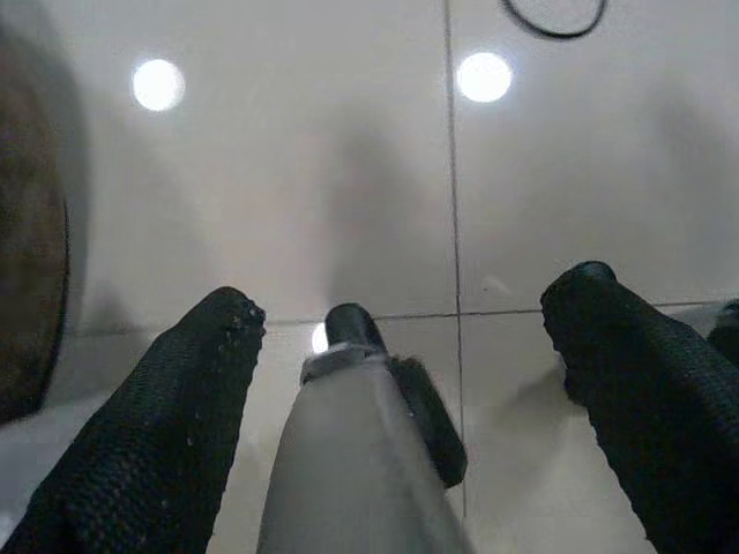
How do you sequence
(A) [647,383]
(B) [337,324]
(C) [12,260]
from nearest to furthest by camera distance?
1. (A) [647,383]
2. (C) [12,260]
3. (B) [337,324]

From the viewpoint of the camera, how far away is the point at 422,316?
613 mm

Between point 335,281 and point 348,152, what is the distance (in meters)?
0.163

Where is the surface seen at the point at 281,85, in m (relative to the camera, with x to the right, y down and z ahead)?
(-0.115, -0.240, 0.586)

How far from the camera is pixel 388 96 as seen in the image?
0.596 meters

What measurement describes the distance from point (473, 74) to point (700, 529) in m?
0.622

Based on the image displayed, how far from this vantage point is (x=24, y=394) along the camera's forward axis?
1.659 feet

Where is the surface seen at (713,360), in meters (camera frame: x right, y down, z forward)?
(0.049, 0.012, 0.067)

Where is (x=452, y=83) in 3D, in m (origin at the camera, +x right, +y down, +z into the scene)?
(0.101, -0.249, 0.603)

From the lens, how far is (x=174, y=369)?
69mm

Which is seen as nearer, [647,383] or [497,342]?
[647,383]

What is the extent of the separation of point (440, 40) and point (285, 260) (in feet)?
1.124

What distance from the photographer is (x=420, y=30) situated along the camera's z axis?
0.594 m

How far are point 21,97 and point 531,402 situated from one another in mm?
670

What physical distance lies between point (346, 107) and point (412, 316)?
279 millimetres

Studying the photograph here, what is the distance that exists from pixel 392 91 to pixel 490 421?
17.55 inches

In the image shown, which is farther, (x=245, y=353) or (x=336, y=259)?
(x=336, y=259)

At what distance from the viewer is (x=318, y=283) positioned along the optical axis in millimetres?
602

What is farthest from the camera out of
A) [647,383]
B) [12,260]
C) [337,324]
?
[337,324]

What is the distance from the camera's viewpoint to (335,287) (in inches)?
23.75

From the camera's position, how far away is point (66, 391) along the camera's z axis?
576 millimetres

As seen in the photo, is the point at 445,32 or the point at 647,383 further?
the point at 445,32

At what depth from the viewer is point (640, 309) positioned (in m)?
0.078
